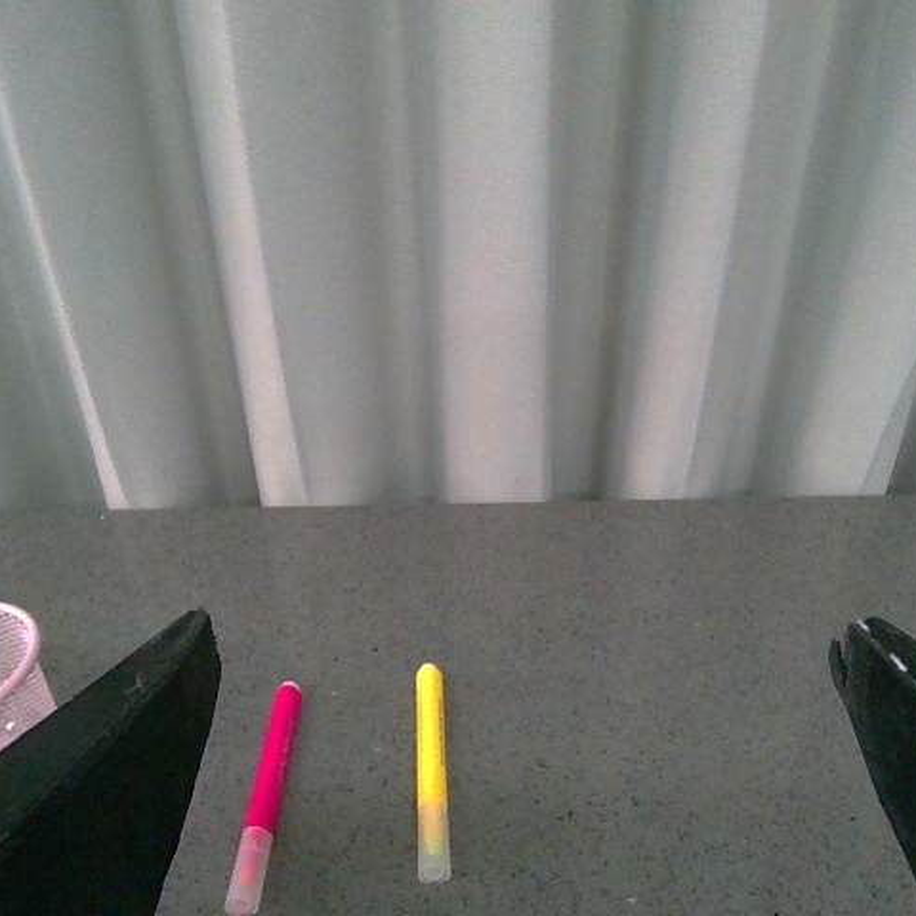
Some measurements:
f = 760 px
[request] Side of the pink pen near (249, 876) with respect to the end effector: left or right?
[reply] Left for the pink pen near (249, 876).
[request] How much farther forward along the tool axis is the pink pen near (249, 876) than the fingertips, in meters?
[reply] Approximately 0.129 m.
